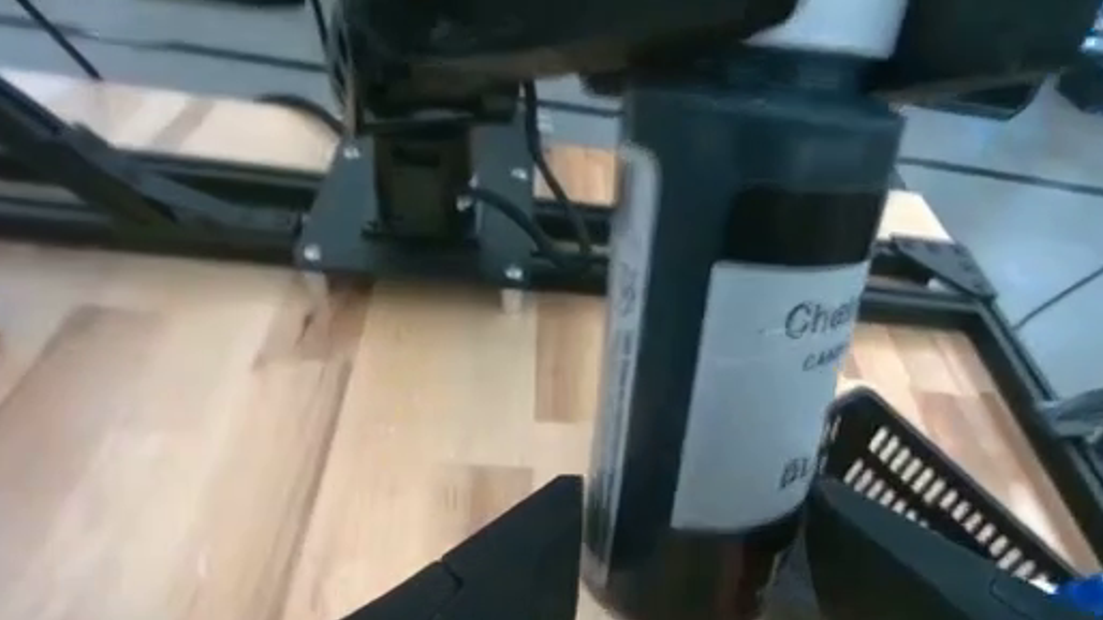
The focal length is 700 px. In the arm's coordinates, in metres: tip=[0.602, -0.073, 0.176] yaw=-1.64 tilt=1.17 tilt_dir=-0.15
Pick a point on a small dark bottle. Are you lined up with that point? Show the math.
Small dark bottle: at (702, 380)
Where the gripper would land if lowered straight down: (711, 502)
Error right in the picture ≈ -0.010 m
Error up in the picture ≈ -0.008 m (measured in the arm's xy plane; from this camera angle, the point appears above the landing spot)
Picture right, in the arm's axes = (cos(yaw), sin(yaw)) = (cos(-1.64), sin(-1.64)) = (-0.069, -0.998)
Picture up, in the arm's axes = (-sin(yaw), cos(yaw)) = (0.998, -0.069)
Move = error right · picture right + error up · picture up = -0.010 · (-0.069, -0.998) + (-0.008) · (0.998, -0.069) = (-0.007, 0.011) m
Target = tip + move = (0.602, -0.073) + (-0.007, 0.011) = (0.595, -0.062) m
Distance to move = √((-0.007)² + 0.011²) = 0.013 m
Lined up (within 0.02 m)? 0.013 < 0.02, so yes
